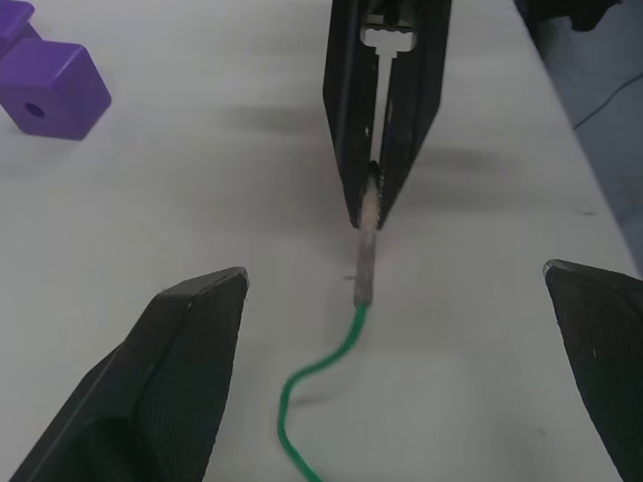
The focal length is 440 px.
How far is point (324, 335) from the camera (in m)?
0.130
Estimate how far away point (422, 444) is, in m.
0.114
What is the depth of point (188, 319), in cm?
7.1
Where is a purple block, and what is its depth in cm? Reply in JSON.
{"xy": [53, 89], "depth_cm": 16.8}
